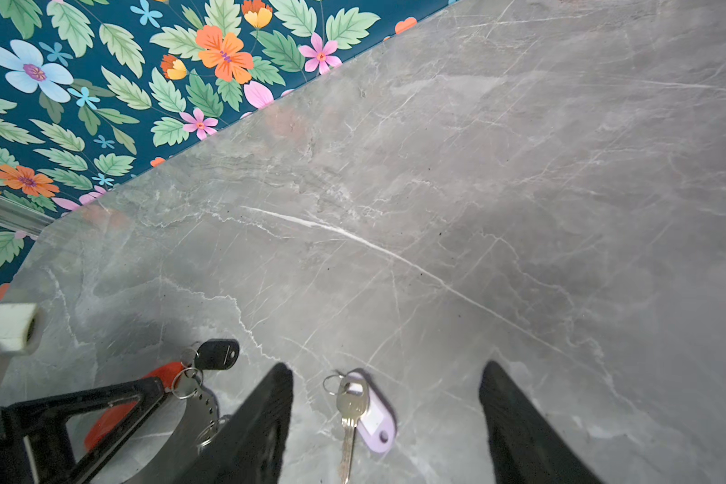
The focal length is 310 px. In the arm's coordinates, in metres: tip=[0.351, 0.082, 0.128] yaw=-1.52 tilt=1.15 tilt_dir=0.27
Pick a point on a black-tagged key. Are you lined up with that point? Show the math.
Black-tagged key: pixel (218, 350)
Going straight down, the gripper lands at: (469, 406)
Offset right in the image: about -0.215 m
Offset up in the image: about 0.049 m
Image right, in the arm's axes = (cos(yaw), sin(yaw)) = (cos(-1.52), sin(-1.52)) = (0.051, -0.999)
Image up, in the arm's axes = (-sin(yaw), cos(yaw)) = (0.999, 0.051)
Move = offset right * image right + offset up * image up = -0.215 * (0.051, -0.999) + 0.049 * (0.999, 0.051) = (0.038, 0.217) m
Target = tip + move = (0.351, 0.082) + (0.038, 0.217) = (0.389, 0.299) m
Distance to move = sqrt(0.038^2 + 0.217^2) = 0.220 m
Lined up (within 0.02 m)? 0.220 >= 0.02, so no
